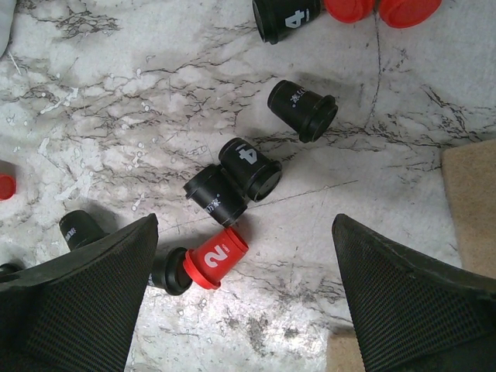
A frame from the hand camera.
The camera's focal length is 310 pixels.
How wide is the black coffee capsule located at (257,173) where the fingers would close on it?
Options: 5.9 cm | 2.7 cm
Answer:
2.7 cm
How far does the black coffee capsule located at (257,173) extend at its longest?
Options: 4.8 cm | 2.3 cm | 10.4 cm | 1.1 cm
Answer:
4.8 cm
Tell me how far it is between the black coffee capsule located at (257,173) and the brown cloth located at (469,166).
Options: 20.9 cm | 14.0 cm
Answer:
14.0 cm
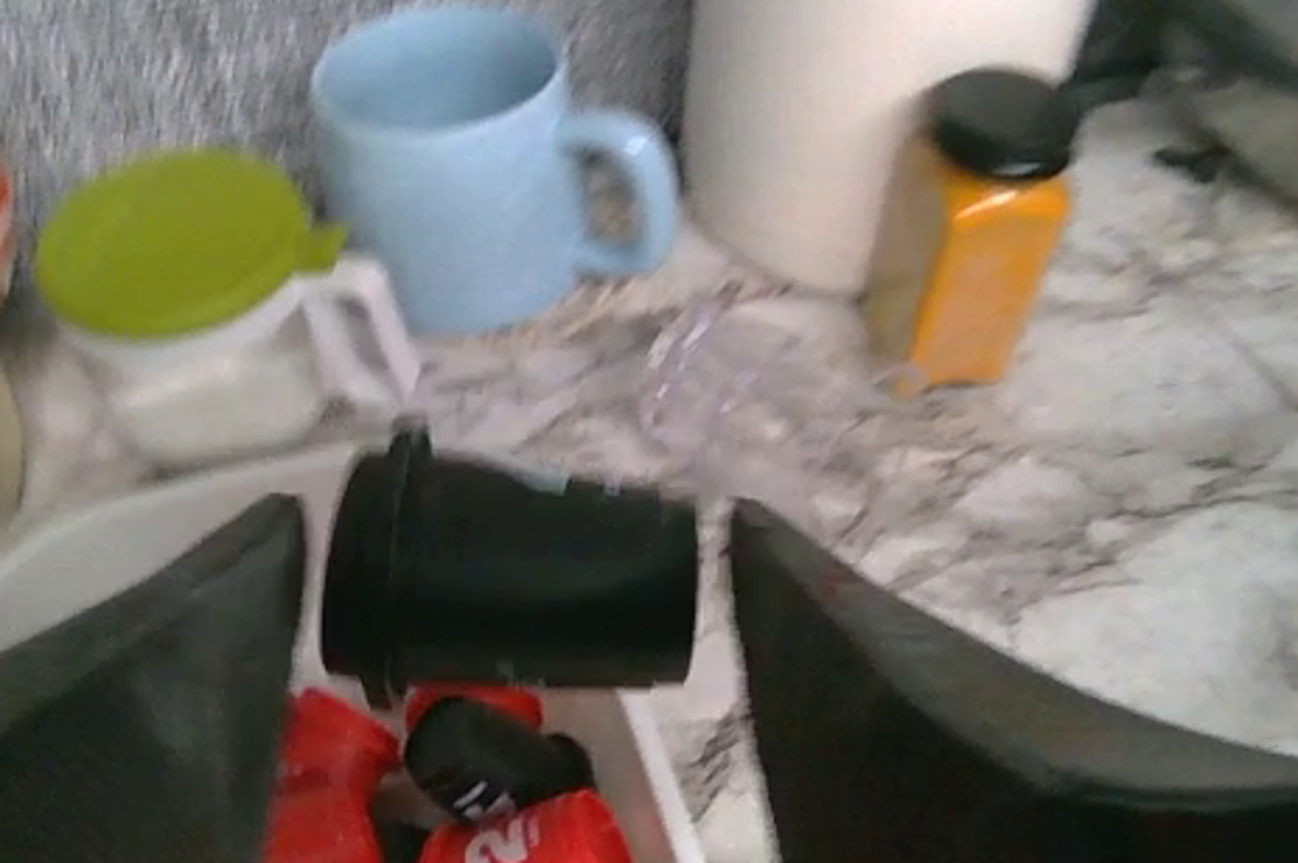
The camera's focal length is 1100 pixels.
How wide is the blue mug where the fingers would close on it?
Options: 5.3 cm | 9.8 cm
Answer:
9.8 cm
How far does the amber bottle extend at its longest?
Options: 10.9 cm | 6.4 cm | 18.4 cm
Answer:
10.9 cm
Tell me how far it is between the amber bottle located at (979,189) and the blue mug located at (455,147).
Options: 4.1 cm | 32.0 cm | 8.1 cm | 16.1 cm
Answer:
16.1 cm
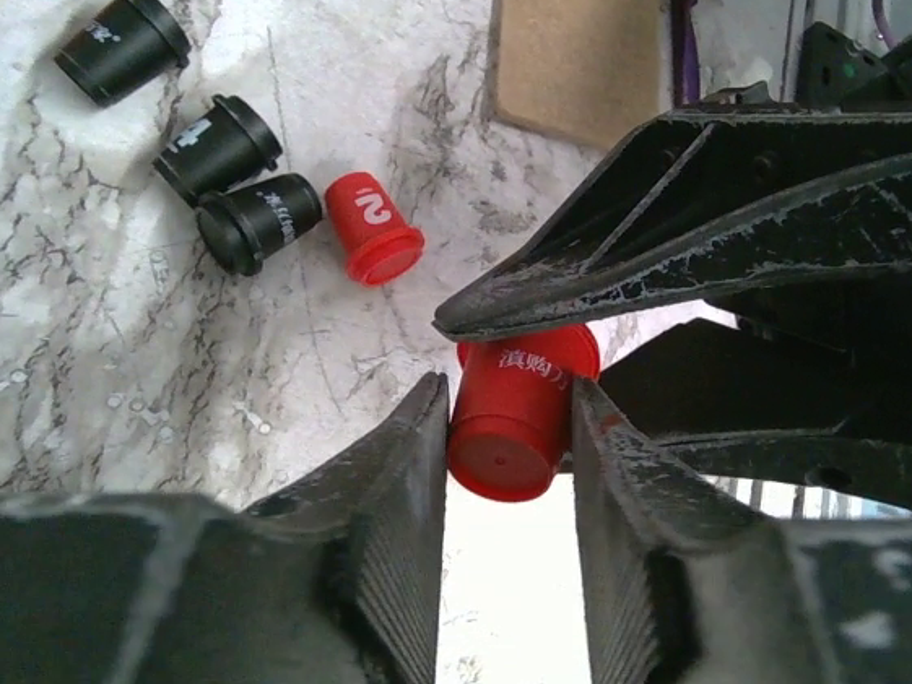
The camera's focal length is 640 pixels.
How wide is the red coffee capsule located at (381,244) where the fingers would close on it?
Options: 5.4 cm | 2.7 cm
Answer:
2.7 cm
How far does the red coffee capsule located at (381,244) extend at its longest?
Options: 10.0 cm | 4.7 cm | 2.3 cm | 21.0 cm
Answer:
4.7 cm
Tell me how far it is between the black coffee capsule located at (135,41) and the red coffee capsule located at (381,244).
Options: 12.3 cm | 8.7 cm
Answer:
12.3 cm
